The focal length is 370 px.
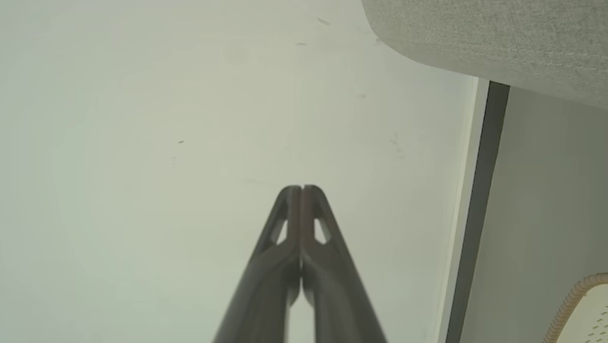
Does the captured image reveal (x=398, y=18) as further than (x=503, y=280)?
No

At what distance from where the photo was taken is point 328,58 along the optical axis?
0.597 m

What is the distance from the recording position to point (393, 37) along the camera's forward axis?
14.50 inches

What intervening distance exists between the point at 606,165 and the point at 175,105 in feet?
2.098

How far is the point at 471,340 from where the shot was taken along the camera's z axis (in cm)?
81.7

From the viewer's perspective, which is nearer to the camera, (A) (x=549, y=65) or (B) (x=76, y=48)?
(A) (x=549, y=65)

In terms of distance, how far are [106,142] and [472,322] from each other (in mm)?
844

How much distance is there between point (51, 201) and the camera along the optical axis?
63.4 cm

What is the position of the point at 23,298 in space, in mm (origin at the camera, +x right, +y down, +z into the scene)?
(-548, 248, 699)

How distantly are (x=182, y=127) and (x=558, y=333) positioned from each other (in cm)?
59.7

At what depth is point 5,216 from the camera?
63.5 cm

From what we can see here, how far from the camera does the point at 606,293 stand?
0.344 meters

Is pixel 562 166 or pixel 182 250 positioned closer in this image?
pixel 562 166

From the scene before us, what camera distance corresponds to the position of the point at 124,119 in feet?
1.961

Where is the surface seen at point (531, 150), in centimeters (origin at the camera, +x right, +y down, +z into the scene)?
(38.8, -3.7, 61.0)

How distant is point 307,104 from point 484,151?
1.147ft

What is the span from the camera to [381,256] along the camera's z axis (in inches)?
29.74

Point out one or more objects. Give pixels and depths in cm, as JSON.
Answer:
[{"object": "basket", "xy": [586, 338], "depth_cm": 39.0}]
